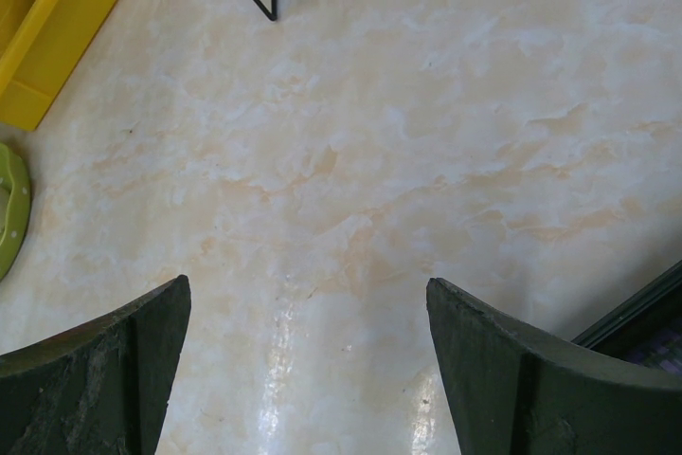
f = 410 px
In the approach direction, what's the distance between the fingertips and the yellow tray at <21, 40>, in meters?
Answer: 0.313 meters
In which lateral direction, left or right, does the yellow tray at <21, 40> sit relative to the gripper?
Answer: Left
